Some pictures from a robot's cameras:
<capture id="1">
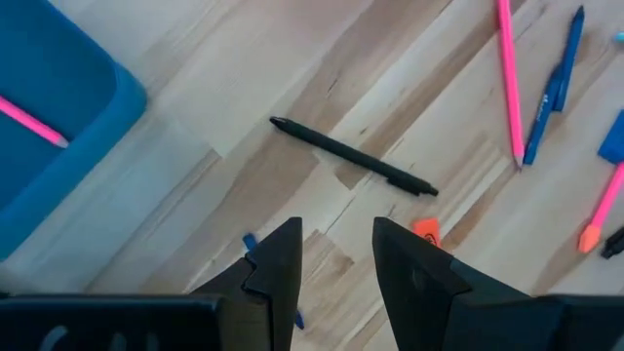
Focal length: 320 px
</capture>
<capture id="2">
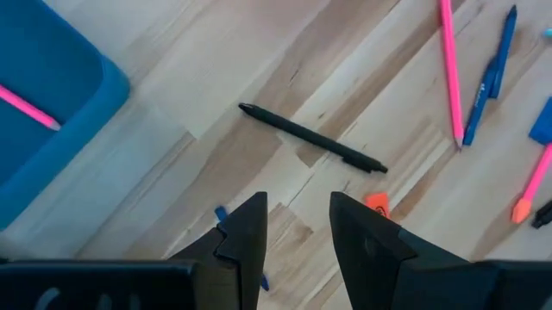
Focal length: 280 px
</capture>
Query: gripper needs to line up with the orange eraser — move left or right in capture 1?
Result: right
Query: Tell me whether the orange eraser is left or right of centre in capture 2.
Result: right
